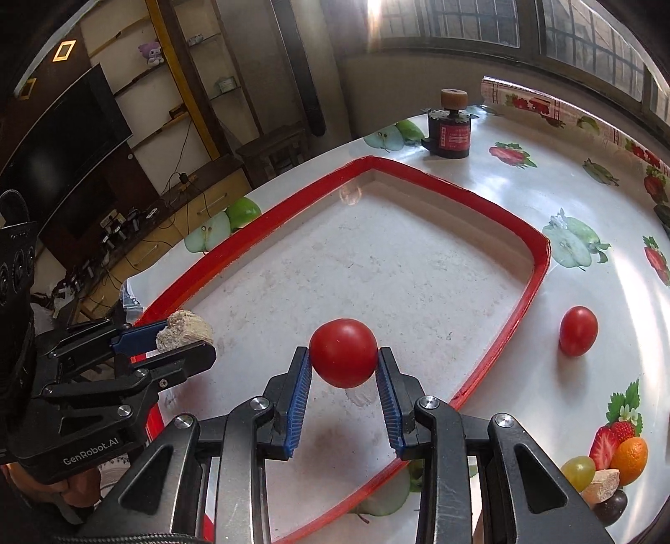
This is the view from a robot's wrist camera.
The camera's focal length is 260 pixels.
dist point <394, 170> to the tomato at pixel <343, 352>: 207 mm.
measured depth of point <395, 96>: 1342 mm.
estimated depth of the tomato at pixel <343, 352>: 108 mm.
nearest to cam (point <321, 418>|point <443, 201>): Point <321, 418>.
